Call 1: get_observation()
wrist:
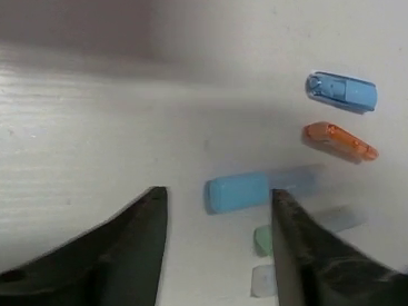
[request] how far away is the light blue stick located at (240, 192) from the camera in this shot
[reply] 298 millimetres
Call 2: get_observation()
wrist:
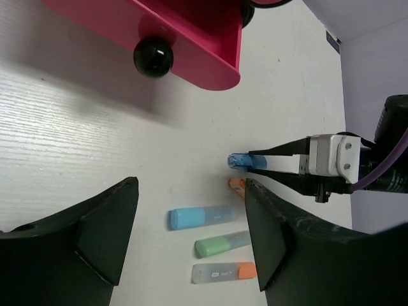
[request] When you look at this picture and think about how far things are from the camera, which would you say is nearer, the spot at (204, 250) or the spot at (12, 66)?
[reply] the spot at (12, 66)
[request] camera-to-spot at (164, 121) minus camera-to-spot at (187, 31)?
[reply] 54 millimetres
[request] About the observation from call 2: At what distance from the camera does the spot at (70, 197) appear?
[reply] 228 millimetres
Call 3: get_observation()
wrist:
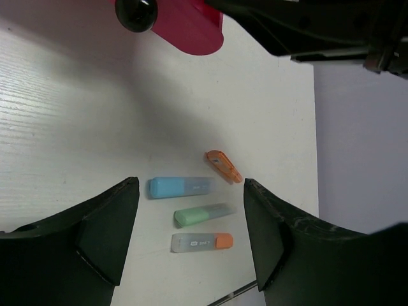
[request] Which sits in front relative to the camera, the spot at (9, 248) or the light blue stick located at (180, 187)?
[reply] the spot at (9, 248)
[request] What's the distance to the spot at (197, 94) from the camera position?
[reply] 369 millimetres
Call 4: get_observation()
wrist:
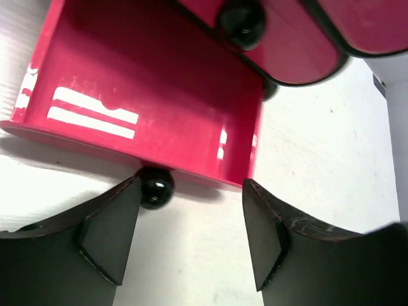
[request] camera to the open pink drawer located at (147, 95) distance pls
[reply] 200 millimetres
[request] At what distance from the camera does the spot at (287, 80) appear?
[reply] 209 millimetres
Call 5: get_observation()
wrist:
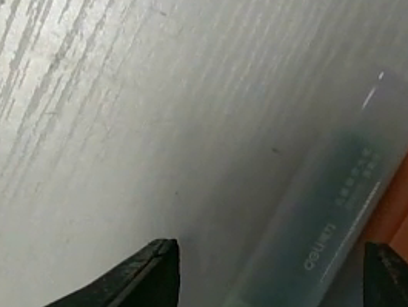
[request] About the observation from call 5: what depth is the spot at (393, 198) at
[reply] 160 millimetres
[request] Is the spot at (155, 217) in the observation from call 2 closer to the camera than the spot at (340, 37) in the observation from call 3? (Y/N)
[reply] N
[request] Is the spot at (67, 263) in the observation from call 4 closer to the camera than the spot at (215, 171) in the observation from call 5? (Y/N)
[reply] Y
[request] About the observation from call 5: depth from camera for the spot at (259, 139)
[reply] 167 millimetres
